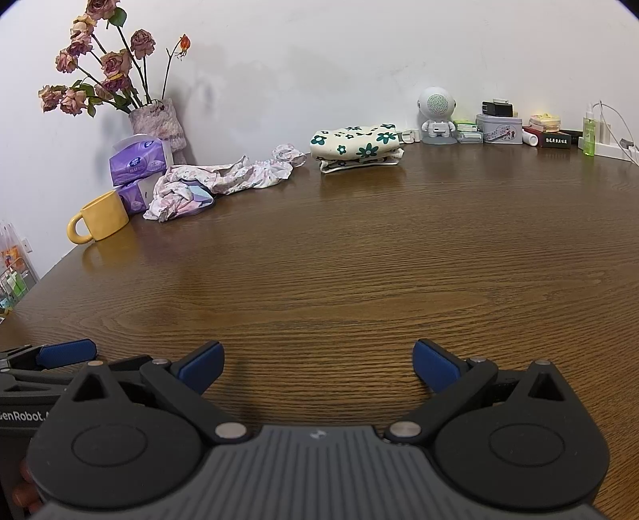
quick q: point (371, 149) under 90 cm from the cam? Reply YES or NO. YES
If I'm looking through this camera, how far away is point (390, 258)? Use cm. 24.1 cm
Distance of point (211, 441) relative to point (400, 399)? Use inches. 4.2 in
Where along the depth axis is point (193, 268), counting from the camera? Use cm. 29.3 cm
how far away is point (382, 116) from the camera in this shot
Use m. 0.636 m
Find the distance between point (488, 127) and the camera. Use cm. 54.0 cm
